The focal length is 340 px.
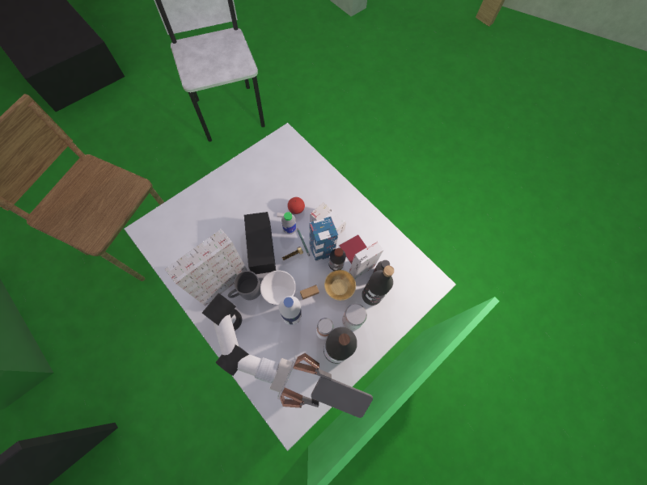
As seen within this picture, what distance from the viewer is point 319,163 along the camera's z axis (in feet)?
4.898

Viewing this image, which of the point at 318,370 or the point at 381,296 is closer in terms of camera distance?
the point at 318,370

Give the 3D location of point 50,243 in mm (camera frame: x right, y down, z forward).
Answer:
(-1621, 7, 2045)

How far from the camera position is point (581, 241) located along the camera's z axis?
2182 millimetres

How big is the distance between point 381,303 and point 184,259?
694mm

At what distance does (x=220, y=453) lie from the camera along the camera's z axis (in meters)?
1.668

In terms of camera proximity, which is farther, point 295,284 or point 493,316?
point 493,316

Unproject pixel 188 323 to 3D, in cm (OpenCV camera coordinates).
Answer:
(-74.2, 44.8, 189.7)

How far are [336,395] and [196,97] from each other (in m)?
2.319

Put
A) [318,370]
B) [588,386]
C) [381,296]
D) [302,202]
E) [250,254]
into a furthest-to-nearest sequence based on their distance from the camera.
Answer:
[588,386] → [302,202] → [250,254] → [381,296] → [318,370]

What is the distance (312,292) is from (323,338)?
167mm

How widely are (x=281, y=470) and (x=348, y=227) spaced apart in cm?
122.2

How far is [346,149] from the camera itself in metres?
2.386

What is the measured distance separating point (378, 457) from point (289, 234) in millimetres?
1205

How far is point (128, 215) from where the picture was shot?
163.4cm

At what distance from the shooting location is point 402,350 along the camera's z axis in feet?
6.185

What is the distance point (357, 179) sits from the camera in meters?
2.296

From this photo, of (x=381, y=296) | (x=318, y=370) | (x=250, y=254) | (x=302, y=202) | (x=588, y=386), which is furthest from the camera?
(x=588, y=386)

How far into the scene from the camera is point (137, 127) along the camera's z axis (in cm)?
239.4

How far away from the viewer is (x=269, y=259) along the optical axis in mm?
1218

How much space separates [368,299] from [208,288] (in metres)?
0.548

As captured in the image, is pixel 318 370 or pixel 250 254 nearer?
pixel 318 370

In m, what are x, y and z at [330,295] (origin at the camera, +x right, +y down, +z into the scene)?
(0.025, 0.192, 1.245)
